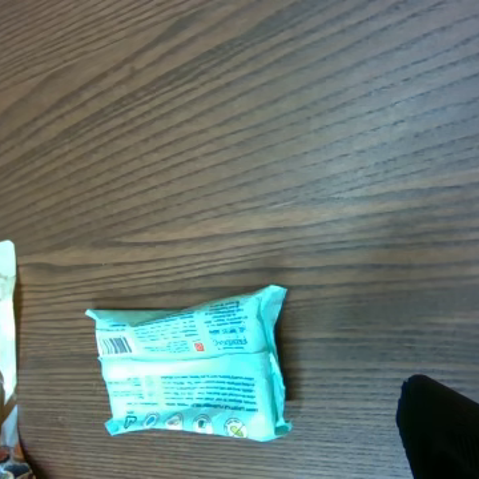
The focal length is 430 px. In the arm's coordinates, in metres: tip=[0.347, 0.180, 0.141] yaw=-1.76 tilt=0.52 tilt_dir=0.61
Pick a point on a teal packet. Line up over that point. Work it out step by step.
Teal packet: pixel (190, 370)
Spot straight below the gripper: (302, 284)
Offset right in the image ≈ -0.055 m
Offset up in the image ≈ -0.047 m
Image right, in the arm's axes = (cos(yaw), sin(yaw)) = (cos(-1.76), sin(-1.76)) = (-0.188, -0.982)
Image up, in the arm's axes = (-sin(yaw), cos(yaw)) = (0.982, -0.188)
Move = offset right × image right + offset up × image up = -0.055 × (-0.188, -0.982) + (-0.047) × (0.982, -0.188) = (-0.036, 0.063) m
New position = tip + move = (0.347, 0.180) + (-0.036, 0.063) = (0.311, 0.243) m
Length of the move = √((-0.036)² + 0.063²) = 0.073 m
Lined up before moving (within 0.02 m)? 0.073 ≥ 0.02, so no
